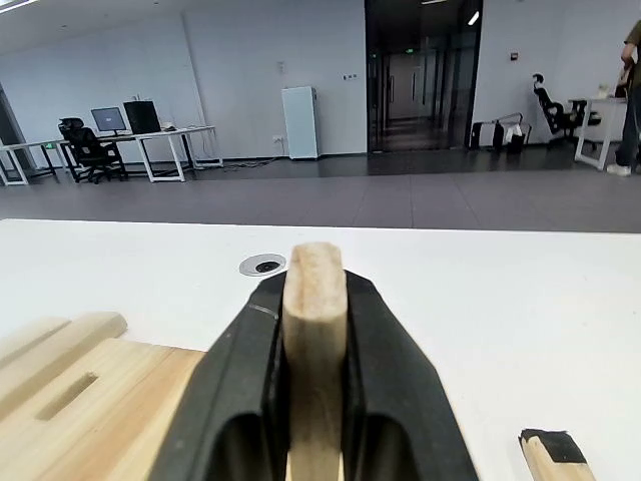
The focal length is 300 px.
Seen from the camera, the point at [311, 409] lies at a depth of 66 mm.
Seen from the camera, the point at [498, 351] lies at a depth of 214 mm.
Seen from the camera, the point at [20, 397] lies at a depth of 174 mm.
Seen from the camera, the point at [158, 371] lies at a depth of 189 mm.
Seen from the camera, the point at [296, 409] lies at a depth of 66 mm.
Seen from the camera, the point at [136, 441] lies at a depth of 150 mm.
